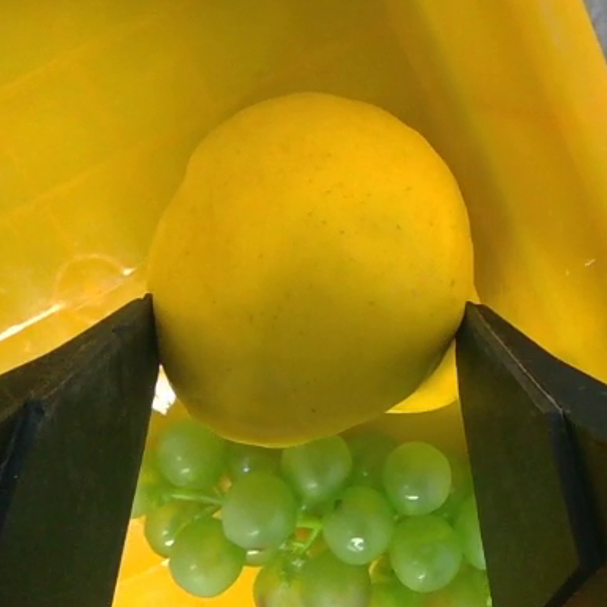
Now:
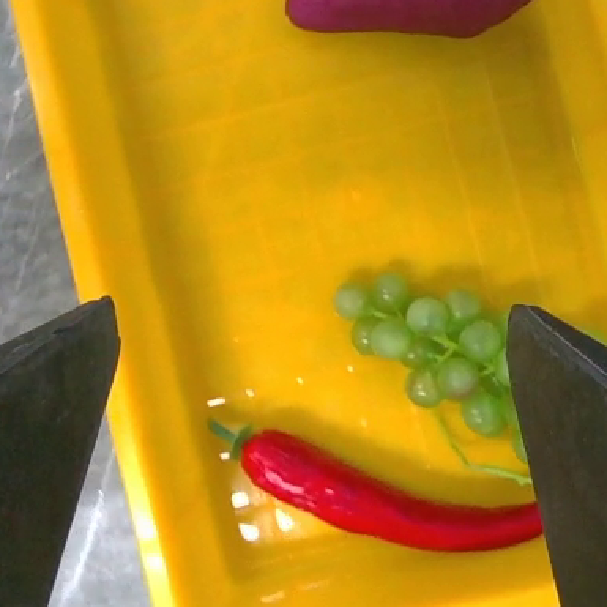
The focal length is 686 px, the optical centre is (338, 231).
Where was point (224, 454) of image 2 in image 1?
out of view
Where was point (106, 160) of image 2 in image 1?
out of view
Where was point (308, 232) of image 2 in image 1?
hidden
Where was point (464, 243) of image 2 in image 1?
hidden
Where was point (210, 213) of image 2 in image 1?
out of view
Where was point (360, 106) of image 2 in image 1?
[47, 124]
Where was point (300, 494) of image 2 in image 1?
out of view
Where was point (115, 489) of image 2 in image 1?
out of view
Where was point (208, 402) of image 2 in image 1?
out of view
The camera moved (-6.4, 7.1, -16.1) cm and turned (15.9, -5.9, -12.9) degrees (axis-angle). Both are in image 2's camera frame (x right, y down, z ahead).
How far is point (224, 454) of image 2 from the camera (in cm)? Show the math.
In image 1: out of view, so can't triangulate
Depth ≈ 33.6 cm
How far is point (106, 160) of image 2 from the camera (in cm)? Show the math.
In image 1: out of view, so can't triangulate
Depth ≈ 31.6 cm
